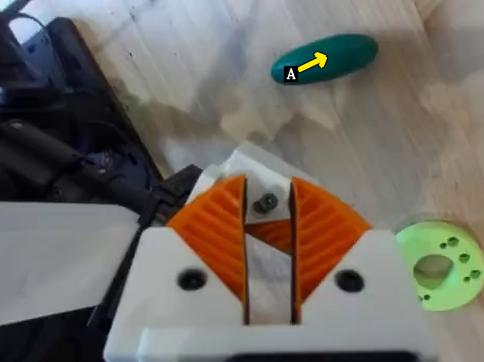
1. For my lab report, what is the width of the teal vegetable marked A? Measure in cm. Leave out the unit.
3.3
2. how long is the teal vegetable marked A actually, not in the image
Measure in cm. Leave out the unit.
8.9
